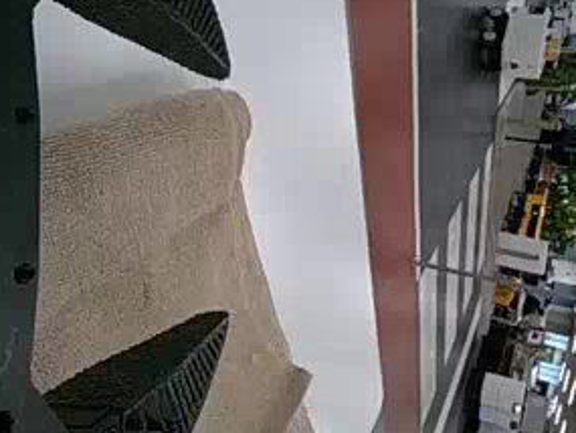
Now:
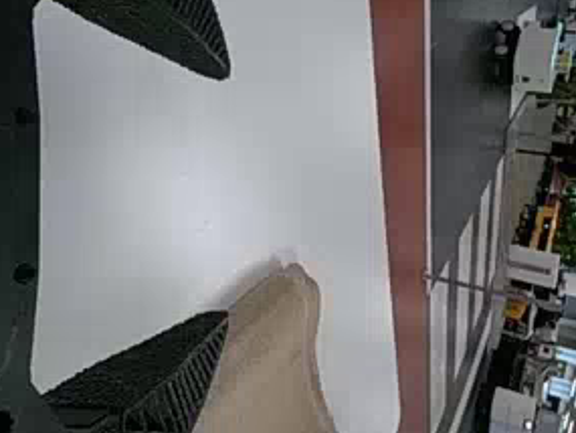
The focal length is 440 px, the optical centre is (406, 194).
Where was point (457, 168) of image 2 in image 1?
[446, 155]
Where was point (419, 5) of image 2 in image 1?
out of view
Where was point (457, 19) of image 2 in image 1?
[444, 4]
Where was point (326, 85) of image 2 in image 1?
[295, 52]
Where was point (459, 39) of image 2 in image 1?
[447, 24]
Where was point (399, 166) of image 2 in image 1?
[386, 153]
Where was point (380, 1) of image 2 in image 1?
out of view
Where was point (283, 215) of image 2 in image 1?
[252, 185]
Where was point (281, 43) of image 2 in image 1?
[245, 4]
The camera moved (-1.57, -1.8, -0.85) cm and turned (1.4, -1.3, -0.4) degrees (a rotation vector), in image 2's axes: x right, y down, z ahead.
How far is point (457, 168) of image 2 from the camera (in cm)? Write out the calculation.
In image 1: (446, 155)
Lens distortion: small
With the camera's turn undone = (446, 155) rotated by (-1.4, 1.3, 0.4) degrees = (456, 166)
Parallax in y = 166 - 168 = -2 px, too small to triangulate
Estimated depth ≈ 431.2 cm
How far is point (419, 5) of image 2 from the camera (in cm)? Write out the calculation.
In image 1: out of view, so can't triangulate
Estimated depth ≈ 284.1 cm
